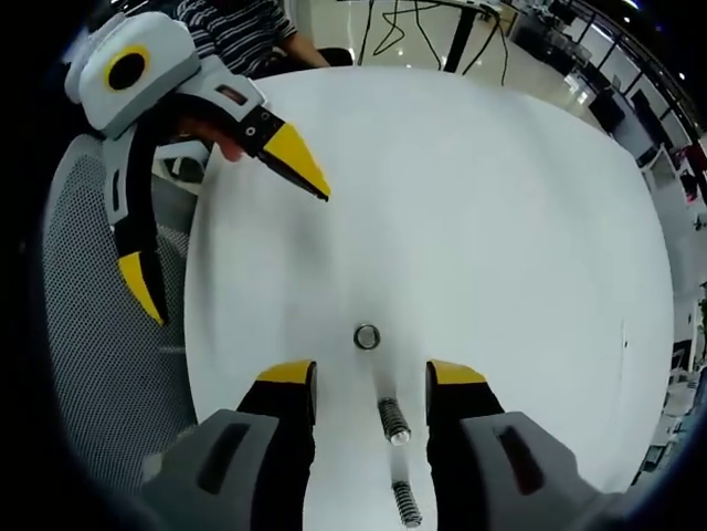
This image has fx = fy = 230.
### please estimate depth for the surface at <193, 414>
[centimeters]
16.2 cm

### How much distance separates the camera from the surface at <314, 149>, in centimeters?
22.0 cm

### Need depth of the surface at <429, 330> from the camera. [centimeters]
17.7 cm

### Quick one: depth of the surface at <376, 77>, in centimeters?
26.0 cm

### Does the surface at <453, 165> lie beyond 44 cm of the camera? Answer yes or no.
No

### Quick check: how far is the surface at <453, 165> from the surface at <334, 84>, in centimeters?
19.9 cm

